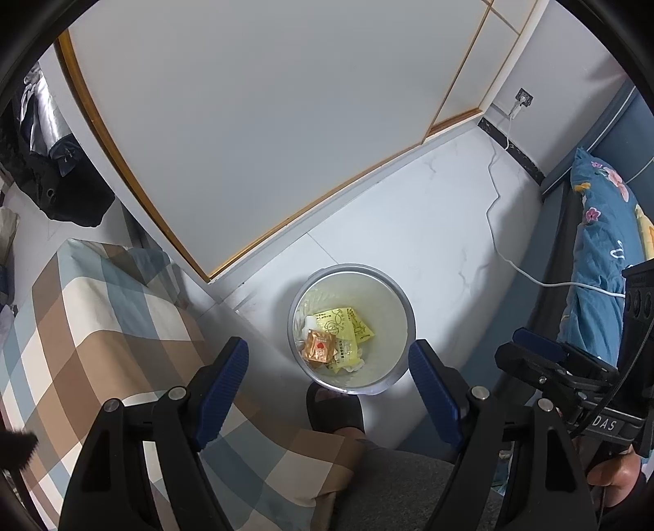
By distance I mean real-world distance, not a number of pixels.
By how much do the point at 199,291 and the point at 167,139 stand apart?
1.515ft

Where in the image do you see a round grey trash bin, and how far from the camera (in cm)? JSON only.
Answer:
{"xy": [403, 302], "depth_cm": 40.0}

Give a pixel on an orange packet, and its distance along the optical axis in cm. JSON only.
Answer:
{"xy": [320, 346], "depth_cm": 51.2}

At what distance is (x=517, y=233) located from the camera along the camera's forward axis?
2.602 ft

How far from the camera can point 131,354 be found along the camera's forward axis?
0.533ft

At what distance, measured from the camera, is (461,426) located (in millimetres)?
62

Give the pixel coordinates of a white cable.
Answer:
[528,273]

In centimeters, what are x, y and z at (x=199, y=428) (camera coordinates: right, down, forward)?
(-3.9, 4.6, 6.1)

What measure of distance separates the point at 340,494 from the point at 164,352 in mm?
234

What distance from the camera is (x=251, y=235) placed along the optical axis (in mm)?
480

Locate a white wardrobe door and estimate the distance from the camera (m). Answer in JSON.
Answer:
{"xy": [266, 122], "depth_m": 0.273}

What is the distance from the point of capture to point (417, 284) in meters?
0.66

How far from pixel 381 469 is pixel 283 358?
0.39 m

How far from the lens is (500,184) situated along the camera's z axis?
882 millimetres

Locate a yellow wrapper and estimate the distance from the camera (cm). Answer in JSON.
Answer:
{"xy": [348, 326], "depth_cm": 53.7}

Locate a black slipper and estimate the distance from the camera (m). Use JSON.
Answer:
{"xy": [335, 408], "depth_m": 0.473}

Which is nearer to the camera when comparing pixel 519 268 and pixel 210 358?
pixel 210 358

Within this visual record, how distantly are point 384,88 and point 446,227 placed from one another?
1.670 ft

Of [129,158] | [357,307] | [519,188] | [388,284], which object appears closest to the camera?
[129,158]

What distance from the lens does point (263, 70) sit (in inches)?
7.80

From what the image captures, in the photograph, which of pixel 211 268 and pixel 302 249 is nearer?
pixel 211 268

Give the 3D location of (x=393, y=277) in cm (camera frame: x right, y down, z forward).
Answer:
(18.1, -0.5, 66.1)

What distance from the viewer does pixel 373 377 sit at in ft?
1.21
